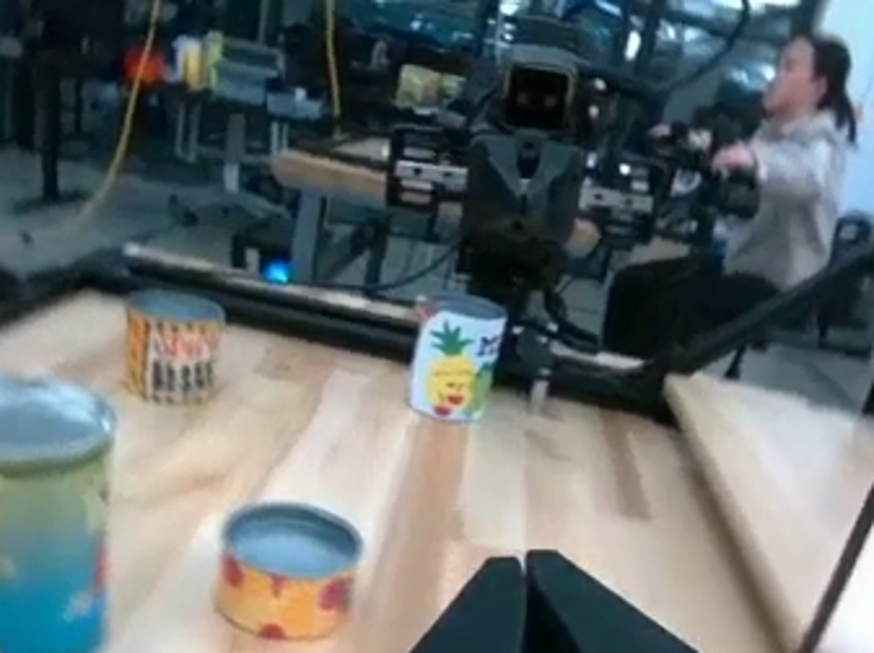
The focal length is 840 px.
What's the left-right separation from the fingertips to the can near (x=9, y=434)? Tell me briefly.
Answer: Around 160 millimeters to the left.
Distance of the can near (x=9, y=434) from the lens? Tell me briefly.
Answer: It's about 289 millimeters away.
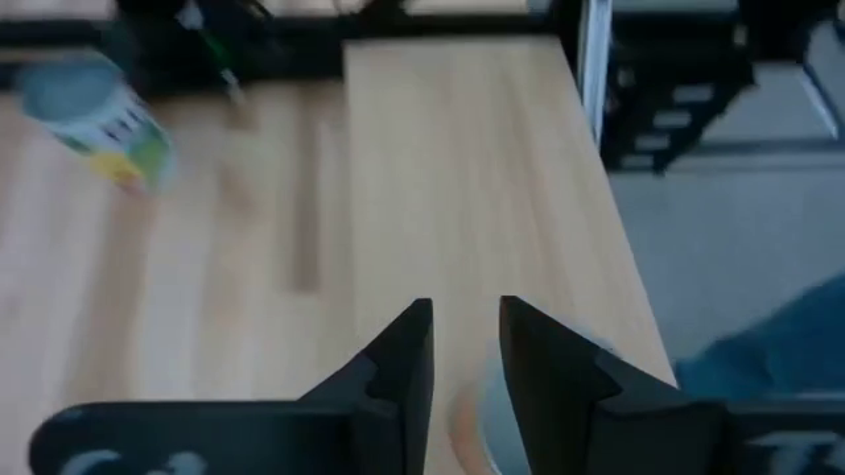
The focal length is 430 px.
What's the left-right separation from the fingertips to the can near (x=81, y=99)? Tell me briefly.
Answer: Around 249 millimeters to the left.
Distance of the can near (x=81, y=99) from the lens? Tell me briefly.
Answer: It's about 291 millimeters away.
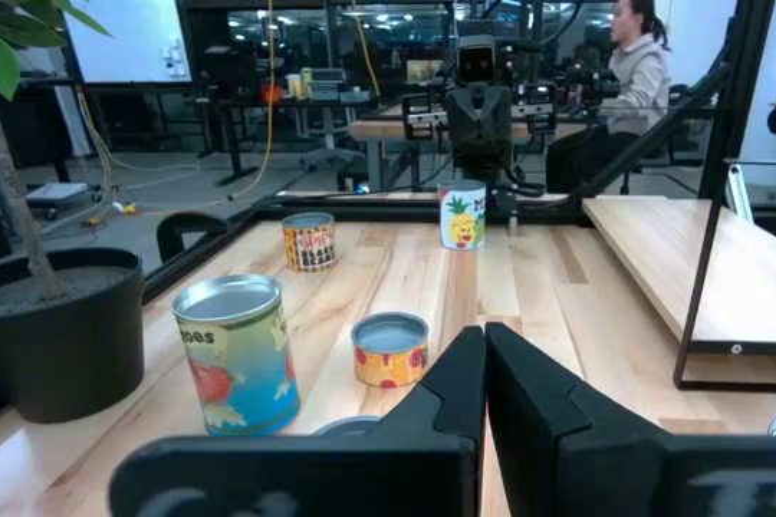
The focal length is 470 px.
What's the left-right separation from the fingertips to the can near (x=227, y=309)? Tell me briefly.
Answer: Around 146 millimeters to the left.
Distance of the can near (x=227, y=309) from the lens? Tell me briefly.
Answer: It's about 299 millimeters away.
